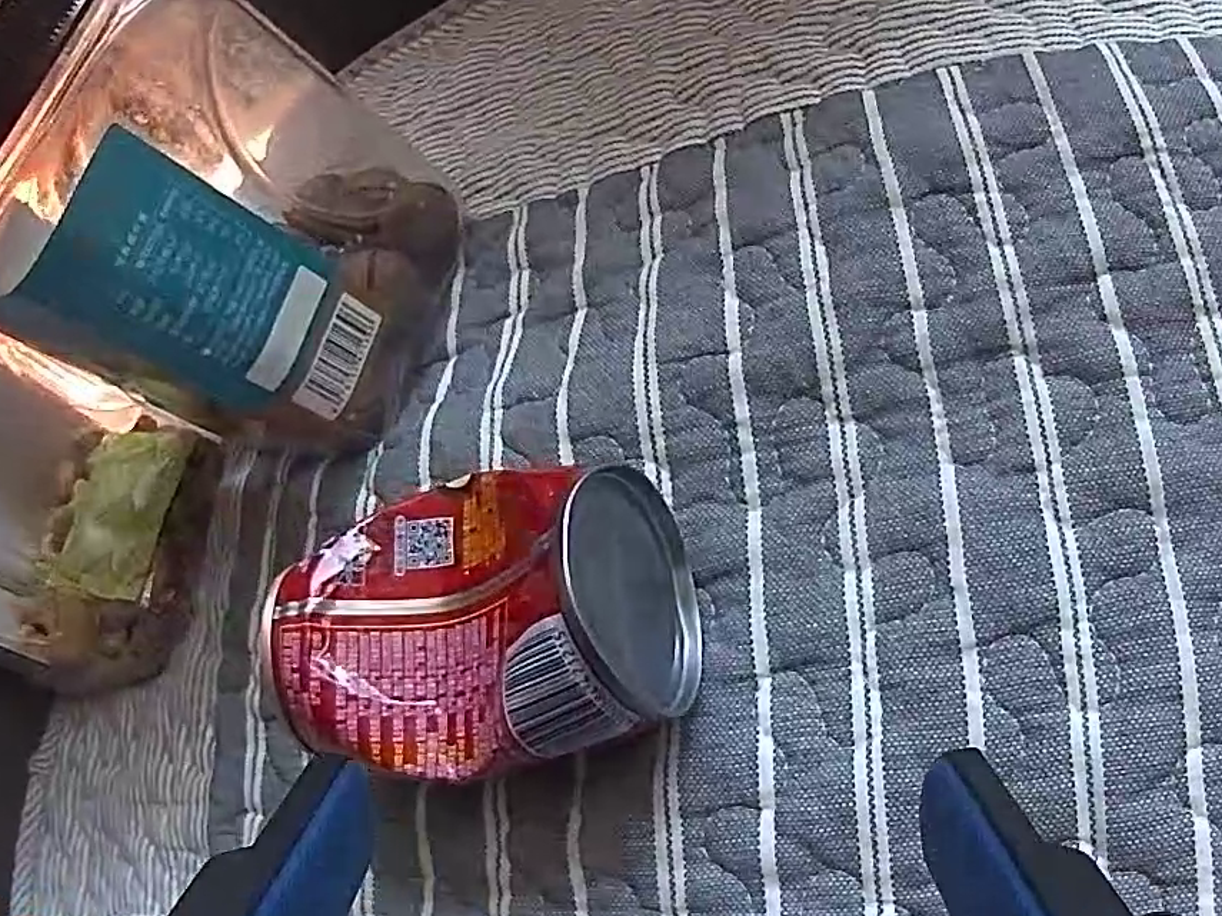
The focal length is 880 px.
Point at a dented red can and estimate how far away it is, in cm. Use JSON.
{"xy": [483, 622], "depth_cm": 15.9}
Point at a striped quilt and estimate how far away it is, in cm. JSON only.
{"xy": [1146, 416], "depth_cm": 15.9}
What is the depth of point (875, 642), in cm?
17.2
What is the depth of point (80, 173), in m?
0.15
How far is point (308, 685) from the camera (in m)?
0.17
